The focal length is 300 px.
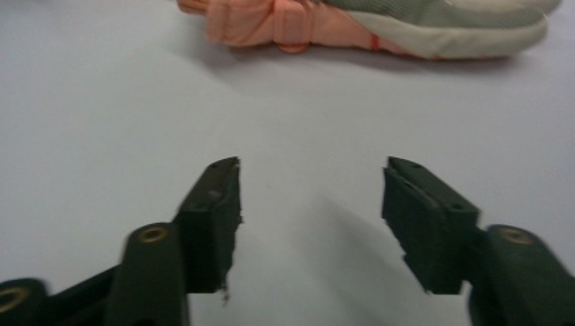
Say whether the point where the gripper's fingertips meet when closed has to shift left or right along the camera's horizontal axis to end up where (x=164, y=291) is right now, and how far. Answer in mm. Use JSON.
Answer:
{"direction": "left", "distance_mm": 30}

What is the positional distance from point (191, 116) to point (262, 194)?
0.069 metres

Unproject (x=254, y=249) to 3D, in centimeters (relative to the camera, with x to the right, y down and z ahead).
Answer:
(-1.5, 4.0, 13.9)

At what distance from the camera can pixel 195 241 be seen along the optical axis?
0.070 meters

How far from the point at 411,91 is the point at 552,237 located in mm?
100

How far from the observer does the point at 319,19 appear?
0.182m

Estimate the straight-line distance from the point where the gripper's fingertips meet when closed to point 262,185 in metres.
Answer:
0.047

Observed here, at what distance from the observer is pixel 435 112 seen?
0.169m

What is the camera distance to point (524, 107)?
0.167m

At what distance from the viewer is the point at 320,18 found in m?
0.181

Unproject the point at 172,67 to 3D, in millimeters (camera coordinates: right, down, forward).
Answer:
(-77, -66, 200)

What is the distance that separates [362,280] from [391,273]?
13 mm

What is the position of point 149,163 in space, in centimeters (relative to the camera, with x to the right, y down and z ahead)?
(-7.6, 0.0, 16.4)

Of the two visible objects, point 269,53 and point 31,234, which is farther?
point 269,53

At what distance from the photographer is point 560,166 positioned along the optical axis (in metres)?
0.150

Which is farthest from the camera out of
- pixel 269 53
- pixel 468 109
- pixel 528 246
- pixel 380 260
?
pixel 269 53

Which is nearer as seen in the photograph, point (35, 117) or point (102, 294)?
point (102, 294)

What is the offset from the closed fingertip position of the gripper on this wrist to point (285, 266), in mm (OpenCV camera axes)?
(-9, 39, 22)

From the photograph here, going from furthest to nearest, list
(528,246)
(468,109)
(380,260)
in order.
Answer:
(468,109) > (380,260) > (528,246)

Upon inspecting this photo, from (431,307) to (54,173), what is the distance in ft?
0.666

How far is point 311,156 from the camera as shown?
0.160 metres

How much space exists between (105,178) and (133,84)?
0.069 m

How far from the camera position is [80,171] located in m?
0.164

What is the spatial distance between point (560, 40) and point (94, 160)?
0.299 metres

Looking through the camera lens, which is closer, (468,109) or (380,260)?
(380,260)

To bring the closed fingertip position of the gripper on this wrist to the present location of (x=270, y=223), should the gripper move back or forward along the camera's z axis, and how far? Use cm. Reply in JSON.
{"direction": "forward", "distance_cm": 3.2}

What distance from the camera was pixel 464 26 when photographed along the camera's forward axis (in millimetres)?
168
